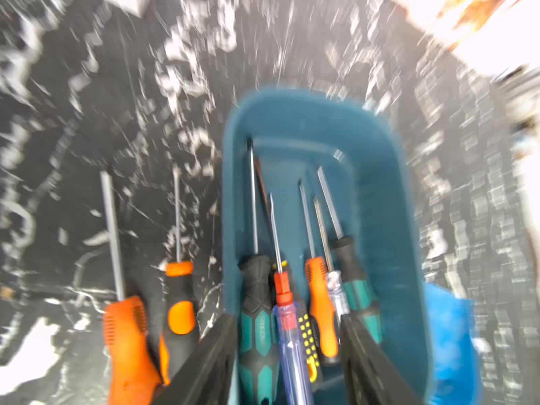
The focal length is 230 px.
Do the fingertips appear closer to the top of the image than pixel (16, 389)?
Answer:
yes
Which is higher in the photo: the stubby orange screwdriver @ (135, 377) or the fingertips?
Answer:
the fingertips
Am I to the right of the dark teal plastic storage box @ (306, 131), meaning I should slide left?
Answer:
no
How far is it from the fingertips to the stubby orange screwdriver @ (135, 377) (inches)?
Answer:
4.6 in
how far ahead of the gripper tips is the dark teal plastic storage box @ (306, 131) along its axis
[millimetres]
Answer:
166 mm
